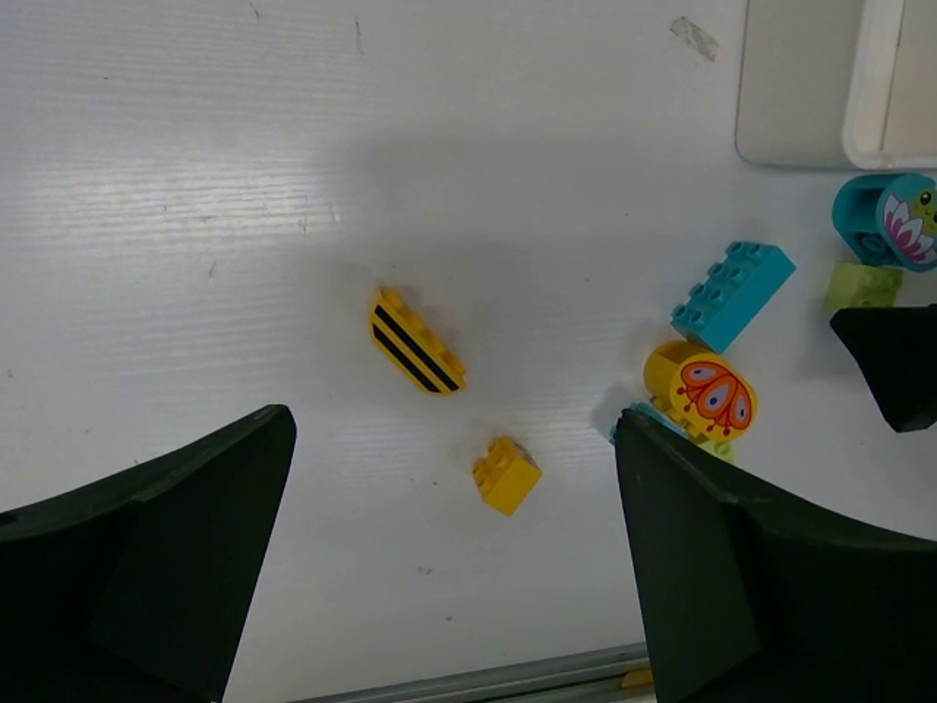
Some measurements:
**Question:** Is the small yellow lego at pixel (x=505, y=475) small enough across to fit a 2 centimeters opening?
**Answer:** No.

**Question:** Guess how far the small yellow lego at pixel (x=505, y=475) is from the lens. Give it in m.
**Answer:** 0.31 meters.

